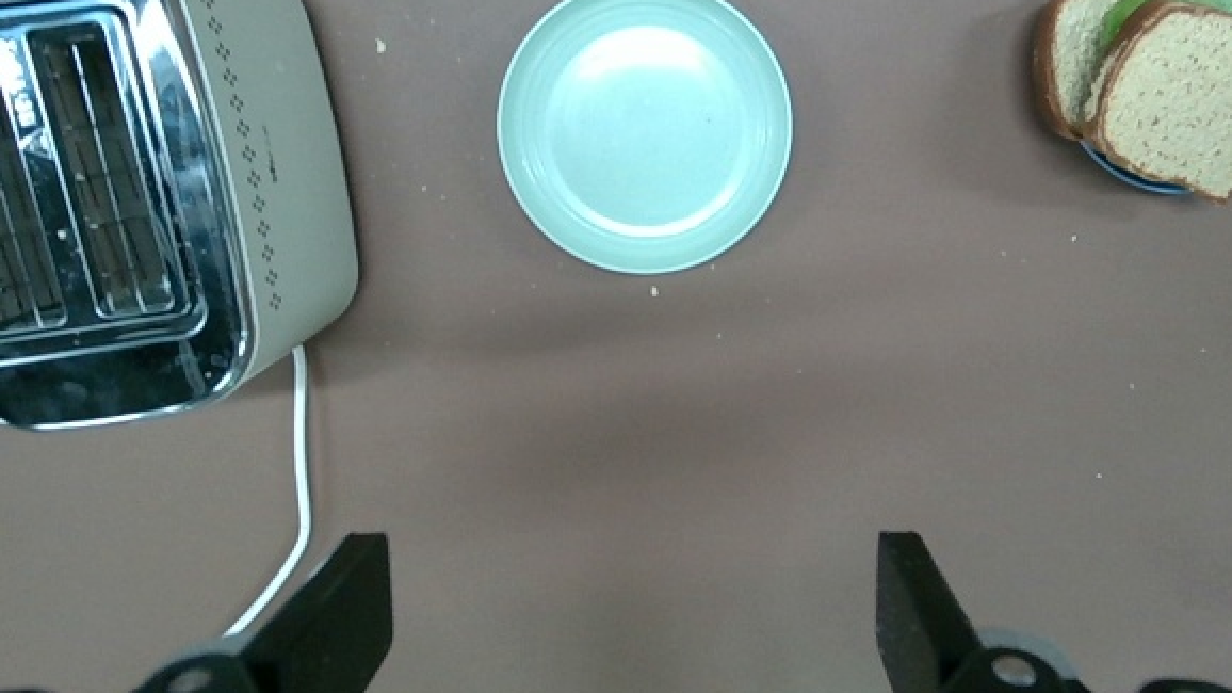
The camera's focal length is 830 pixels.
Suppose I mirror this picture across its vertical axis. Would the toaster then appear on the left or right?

Right.

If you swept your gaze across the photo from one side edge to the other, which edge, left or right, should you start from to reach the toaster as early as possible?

Left.

